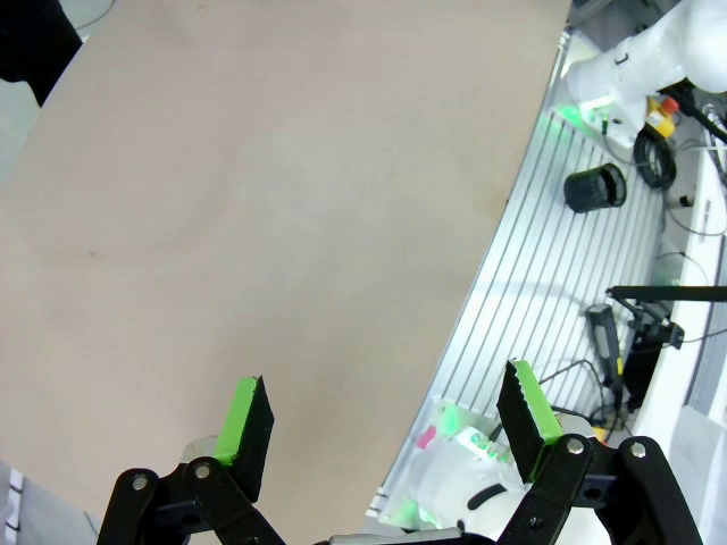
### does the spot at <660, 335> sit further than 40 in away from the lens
no

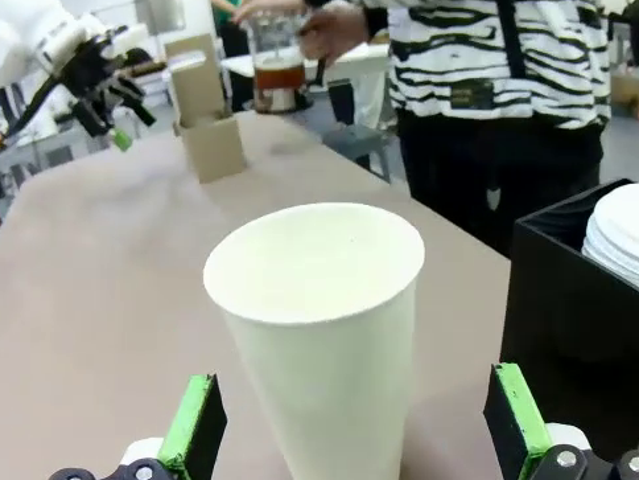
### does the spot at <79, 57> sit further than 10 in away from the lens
yes

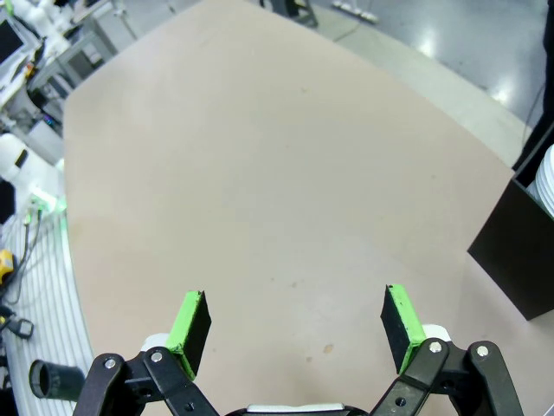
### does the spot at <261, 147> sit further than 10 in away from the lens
yes

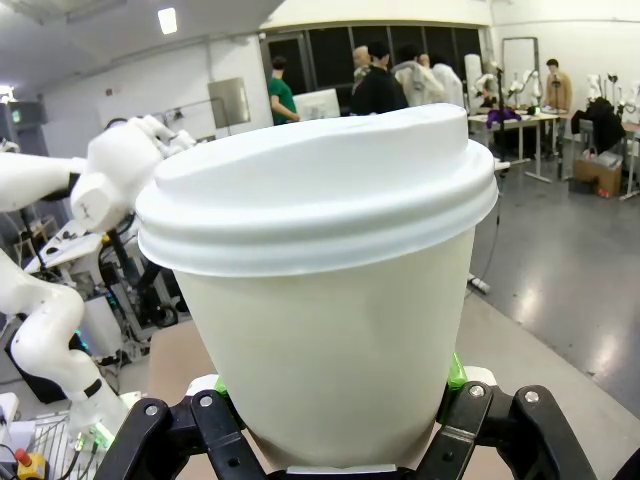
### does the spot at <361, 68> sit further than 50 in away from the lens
yes

